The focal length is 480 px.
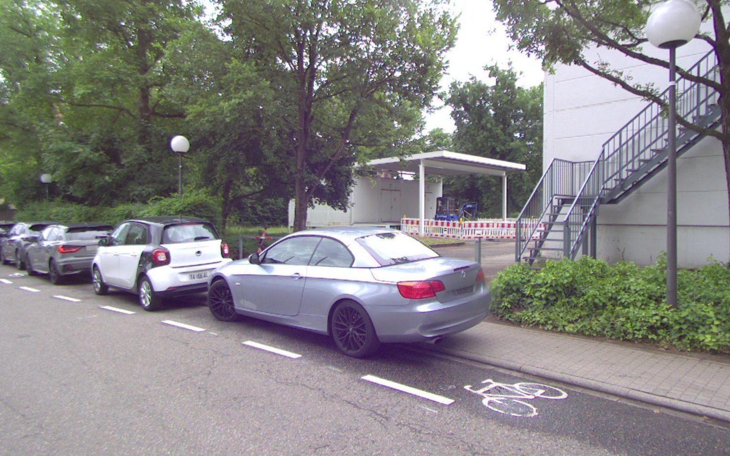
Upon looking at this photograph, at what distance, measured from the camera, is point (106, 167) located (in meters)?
17.4

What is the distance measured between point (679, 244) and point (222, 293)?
10.4m

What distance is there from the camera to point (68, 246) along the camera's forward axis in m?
11.0

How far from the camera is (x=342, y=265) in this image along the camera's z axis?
217 inches

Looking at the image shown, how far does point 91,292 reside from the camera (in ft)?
31.7

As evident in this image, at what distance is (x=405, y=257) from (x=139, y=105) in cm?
1911

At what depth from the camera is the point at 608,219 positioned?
1246 centimetres

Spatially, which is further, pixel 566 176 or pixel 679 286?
pixel 566 176

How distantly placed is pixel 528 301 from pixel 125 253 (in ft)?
22.3

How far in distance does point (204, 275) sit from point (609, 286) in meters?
6.42

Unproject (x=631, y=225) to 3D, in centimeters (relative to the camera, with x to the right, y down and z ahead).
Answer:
(663, -8, 1212)

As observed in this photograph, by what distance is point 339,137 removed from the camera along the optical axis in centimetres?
1669

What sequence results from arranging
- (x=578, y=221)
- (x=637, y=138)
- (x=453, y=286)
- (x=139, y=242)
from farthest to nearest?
(x=637, y=138) → (x=578, y=221) → (x=139, y=242) → (x=453, y=286)

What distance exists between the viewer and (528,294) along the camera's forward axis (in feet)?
23.5

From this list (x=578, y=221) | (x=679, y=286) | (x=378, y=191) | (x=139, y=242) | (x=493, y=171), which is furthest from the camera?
(x=493, y=171)

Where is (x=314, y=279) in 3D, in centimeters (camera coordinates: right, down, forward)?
(-61, 59, 574)

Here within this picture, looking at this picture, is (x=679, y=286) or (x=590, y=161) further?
(x=590, y=161)

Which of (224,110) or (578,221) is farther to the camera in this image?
(224,110)

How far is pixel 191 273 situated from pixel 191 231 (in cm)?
76

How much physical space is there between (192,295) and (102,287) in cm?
290

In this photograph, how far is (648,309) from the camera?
6076mm

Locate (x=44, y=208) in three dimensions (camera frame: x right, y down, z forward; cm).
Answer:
(-1559, -90, 2287)

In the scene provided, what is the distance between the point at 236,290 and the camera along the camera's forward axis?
22.4 ft
